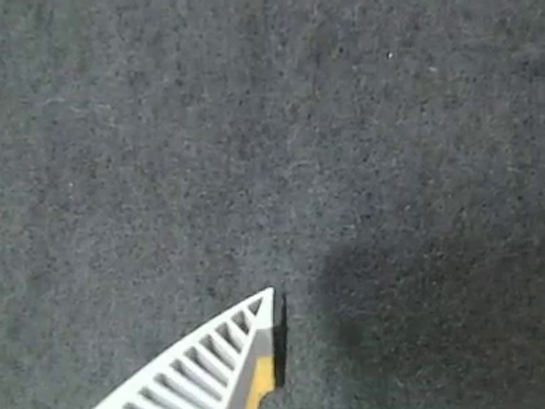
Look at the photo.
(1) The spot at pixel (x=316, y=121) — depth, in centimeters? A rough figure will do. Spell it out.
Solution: fourteen centimetres
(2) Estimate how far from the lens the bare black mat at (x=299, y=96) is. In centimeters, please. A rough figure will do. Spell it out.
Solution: fourteen centimetres
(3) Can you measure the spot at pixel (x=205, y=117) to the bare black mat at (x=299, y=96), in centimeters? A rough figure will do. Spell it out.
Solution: two centimetres
